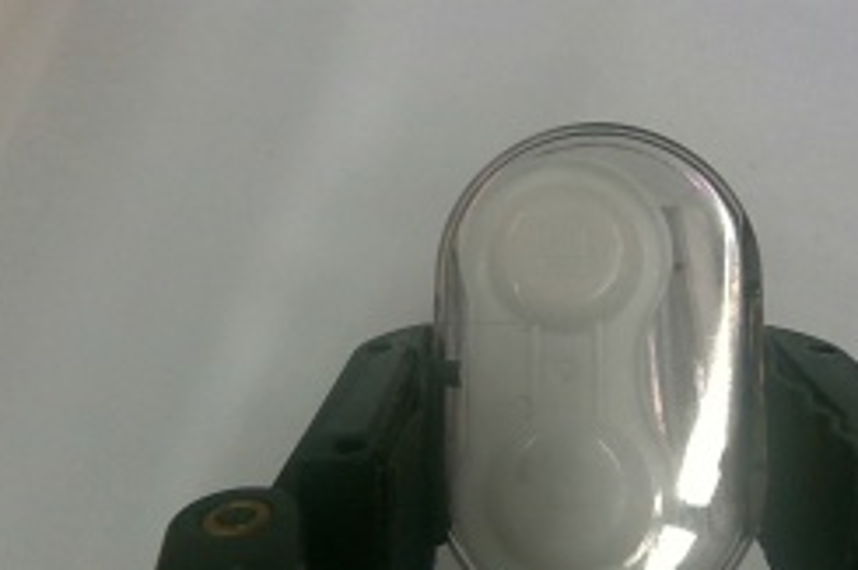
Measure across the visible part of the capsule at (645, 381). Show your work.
Actual span ≈ 3.5 cm
Edge pixels: (450, 381), (758, 381)
Span in pixels = 758 − 450 = 308 px
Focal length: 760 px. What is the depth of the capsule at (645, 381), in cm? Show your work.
Depth = focal length × actual span ÷ span in pixels = 760 × 3.5 ÷ 308 = 8.6 cm
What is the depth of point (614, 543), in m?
0.08
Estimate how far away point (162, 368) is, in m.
0.18
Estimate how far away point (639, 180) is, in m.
0.08
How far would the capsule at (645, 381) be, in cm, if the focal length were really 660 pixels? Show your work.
Depth = focal length × actual span ÷ span in pixels = 660 × 3.5 ÷ 308 = 7.5 cm
